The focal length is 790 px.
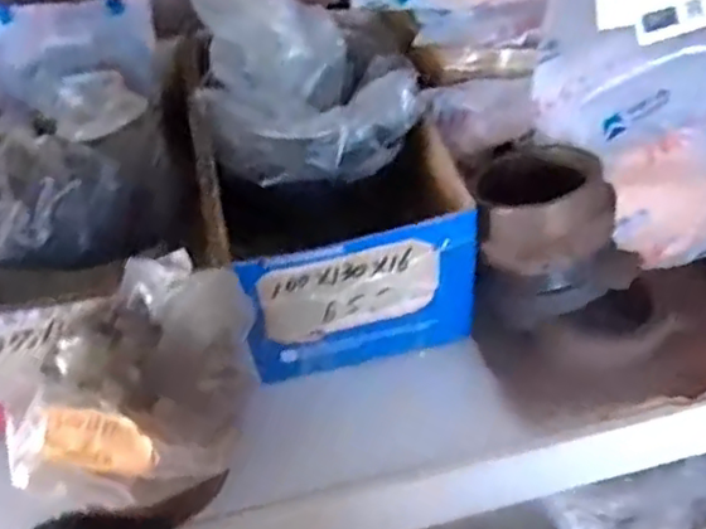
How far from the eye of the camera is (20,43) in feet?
1.828

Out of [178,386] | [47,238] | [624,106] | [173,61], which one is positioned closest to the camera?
[178,386]

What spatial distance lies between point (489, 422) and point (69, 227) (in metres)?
0.263

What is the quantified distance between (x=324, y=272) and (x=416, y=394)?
118 mm

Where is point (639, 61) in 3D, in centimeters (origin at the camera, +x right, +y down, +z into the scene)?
(16.2, -11.4, 45.5)

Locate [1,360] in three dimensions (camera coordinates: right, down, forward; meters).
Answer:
(-0.185, 0.051, 0.417)

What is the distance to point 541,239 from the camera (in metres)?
0.422

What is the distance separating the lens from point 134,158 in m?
0.463

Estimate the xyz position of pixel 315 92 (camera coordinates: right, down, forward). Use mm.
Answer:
(-23, -108, 508)

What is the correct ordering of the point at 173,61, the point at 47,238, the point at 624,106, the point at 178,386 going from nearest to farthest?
the point at 178,386 < the point at 47,238 < the point at 624,106 < the point at 173,61

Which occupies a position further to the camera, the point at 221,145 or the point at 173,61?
the point at 173,61

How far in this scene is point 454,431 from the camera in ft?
1.559

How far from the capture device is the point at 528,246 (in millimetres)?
425

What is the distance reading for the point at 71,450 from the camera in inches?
13.00

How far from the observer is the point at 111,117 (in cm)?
43.7

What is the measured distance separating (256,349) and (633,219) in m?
0.249

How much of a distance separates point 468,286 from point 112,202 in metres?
0.204

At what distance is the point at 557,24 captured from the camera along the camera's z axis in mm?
466

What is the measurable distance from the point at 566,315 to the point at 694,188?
5.01 inches

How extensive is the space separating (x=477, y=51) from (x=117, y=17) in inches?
9.94

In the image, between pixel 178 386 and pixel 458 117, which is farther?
pixel 458 117

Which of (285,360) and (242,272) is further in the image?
(285,360)

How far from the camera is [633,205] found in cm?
49.8
